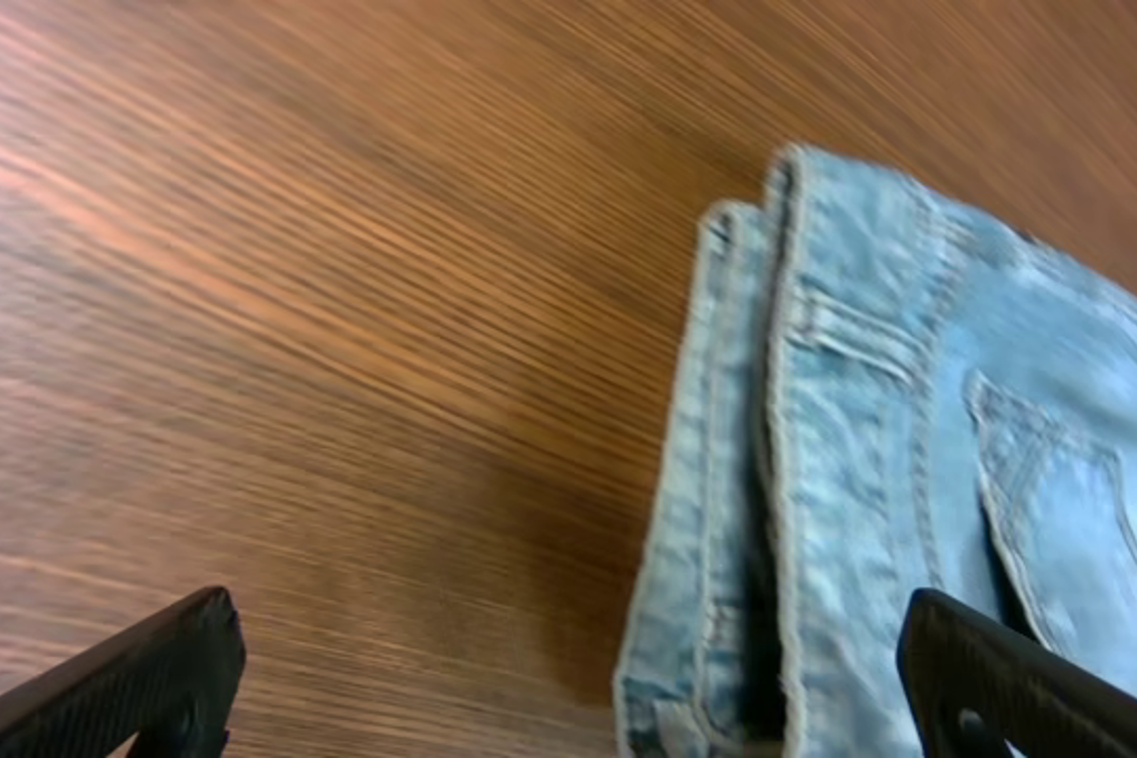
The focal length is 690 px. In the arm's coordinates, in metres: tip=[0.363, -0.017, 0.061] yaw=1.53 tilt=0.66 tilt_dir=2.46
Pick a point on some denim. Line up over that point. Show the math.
Denim: at (961, 430)
Spot straight below the gripper: (439, 537)
Error right in the image ≈ 0.173 m
Error up in the image ≈ 0.026 m
Image right, in the arm's axes = (cos(yaw), sin(yaw)) = (cos(1.53), sin(1.53)) = (0.041, 0.999)
Image up, in the arm's axes = (-sin(yaw), cos(yaw)) = (-0.999, 0.041)
Move = error right × image right + error up × image up = 0.173 × (0.041, 0.999) + 0.026 × (-0.999, 0.041) = (-0.019, 0.174) m
Target = tip + move = (0.363, -0.017) + (-0.019, 0.174) = (0.344, 0.157) m
Distance to move = √((-0.019)² + 0.174²) = 0.175 m
Lined up already (within 0.02 m)? 0.175 ≥ 0.02, so no
